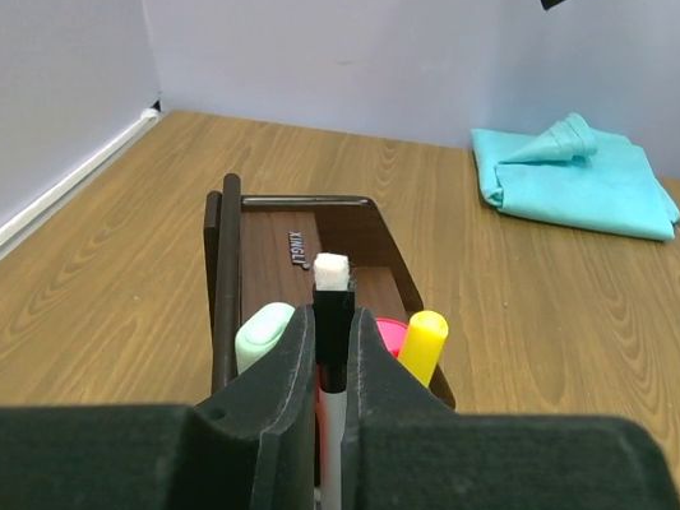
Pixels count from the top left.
Input: Find the depth of pixel <120, 335>. Measure in cm. A rough figure will do.
Output: 36 cm
Input: By how much does the camera's distance to pixel <160, 69> exceed its distance to pixel <641, 158>? Measure in cm. A rough figure will do.
Output: 12 cm
Input: what is distance between pixel <160, 69> and pixel <97, 78>
Measure in cm. A rough figure will do.
Output: 13 cm
Input: How far back from the lens is pixel <440, 222>? Measure in cm. A rough figure will do.
Output: 50 cm
Input: camera distance: pixel <139, 330> less than pixel <97, 78>?
Output: Yep
Input: What's the camera's distance to pixel <411, 163>? Measure in cm. A rough figure will do.
Output: 59 cm
